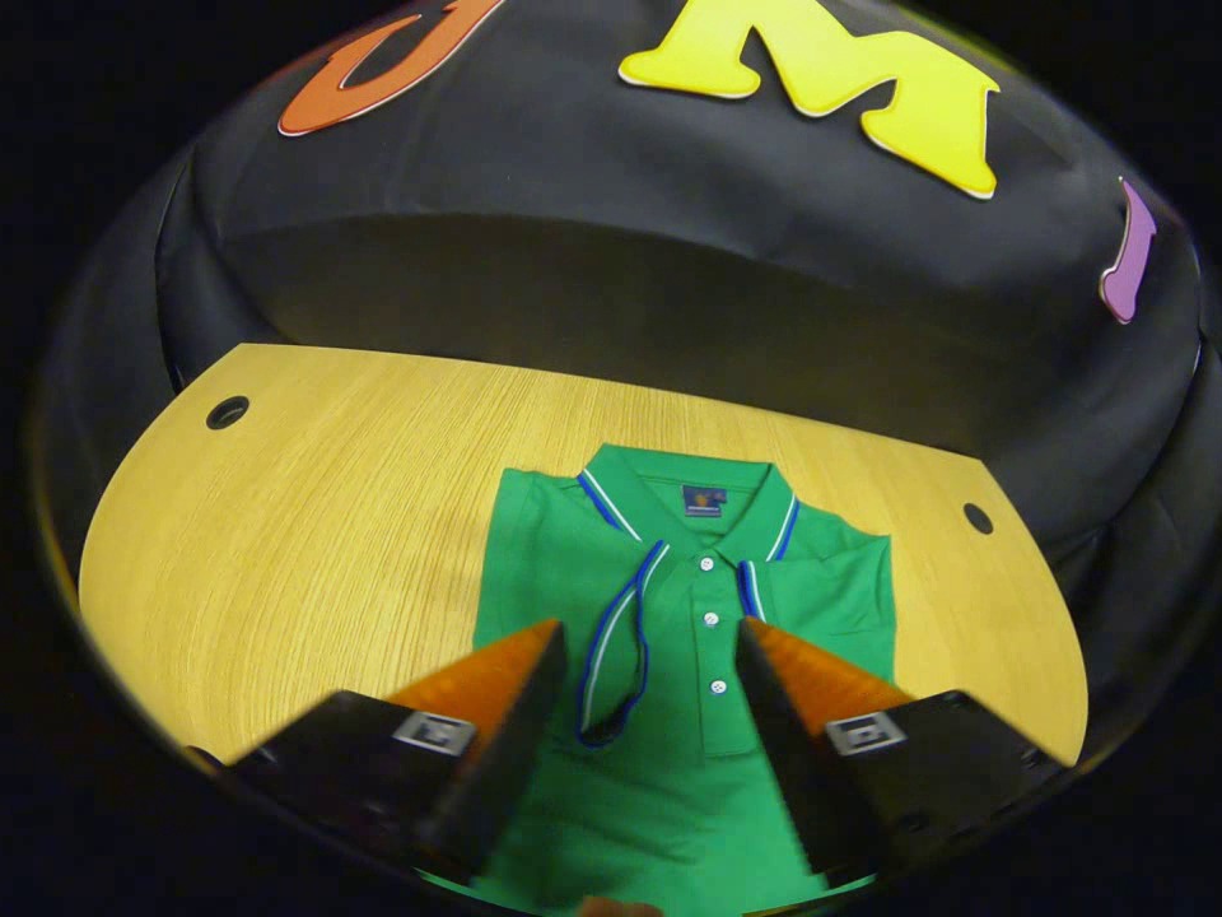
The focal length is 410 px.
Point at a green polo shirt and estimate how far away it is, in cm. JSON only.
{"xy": [661, 545], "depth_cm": 25.4}
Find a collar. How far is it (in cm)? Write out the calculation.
Pixel: (616, 469)
Opposite edges: (591, 494), (795, 518)
Size in the image = √((795 - 591)² + (518 - 494)²) = 205 px
Physical size ≈ 15.3 cm
Depth = focal length × physical size / size in the image = 410 × 15.3 / 205 = 30.6 cm
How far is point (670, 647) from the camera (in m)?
0.210
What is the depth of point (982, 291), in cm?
25.3
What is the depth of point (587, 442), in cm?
32.3
